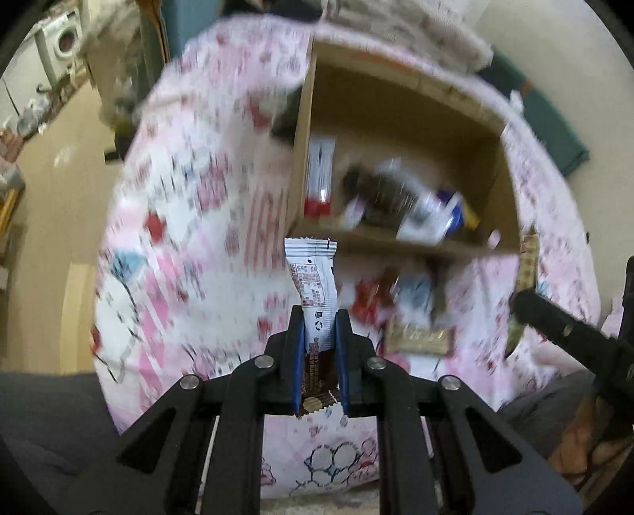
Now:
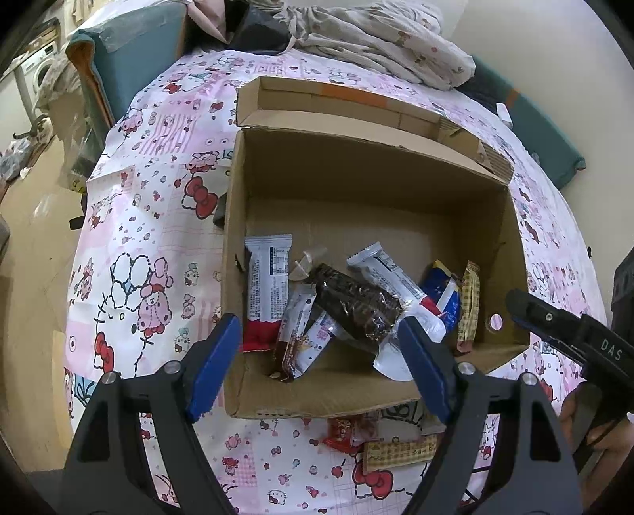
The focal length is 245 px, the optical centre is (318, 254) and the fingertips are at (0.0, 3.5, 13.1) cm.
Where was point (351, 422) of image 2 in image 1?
[376, 293]
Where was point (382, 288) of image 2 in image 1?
[402, 186]
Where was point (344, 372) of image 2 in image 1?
[376, 226]
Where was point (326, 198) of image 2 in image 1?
[362, 126]
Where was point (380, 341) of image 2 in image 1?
[402, 215]
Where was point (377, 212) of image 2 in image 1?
[400, 142]
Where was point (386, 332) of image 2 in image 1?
[407, 210]
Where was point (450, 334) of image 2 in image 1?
[453, 230]
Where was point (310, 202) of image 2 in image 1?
[349, 127]
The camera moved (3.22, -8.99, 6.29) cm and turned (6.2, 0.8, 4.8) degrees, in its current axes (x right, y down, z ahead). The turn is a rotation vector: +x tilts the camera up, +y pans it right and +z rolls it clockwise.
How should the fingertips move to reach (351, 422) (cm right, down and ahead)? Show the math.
Match in image 1: (376, 293)
Lens distortion: too large to triangulate
Depth: about 18.7 cm
Right of the camera: about 3.0 cm
Down from the camera: about 15.6 cm
From the fingertips = (right, down, depth) - fingertips = (3.0, 15.6, 18.7) - (0.0, 3.5, 13.1) = (3.0, 12.1, 5.6) cm
Between the fingers? no
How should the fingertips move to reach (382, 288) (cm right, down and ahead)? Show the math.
Match in image 1: (402, 186)
Lens distortion: too large to triangulate
Depth: about 21.3 cm
Right of the camera: about 5.7 cm
Down from the camera: about 3.1 cm
From the fingertips = (right, down, depth) - fingertips = (5.7, 3.1, 21.3) - (0.0, 3.5, 13.1) = (5.7, -0.4, 8.2) cm
Between the fingers? no
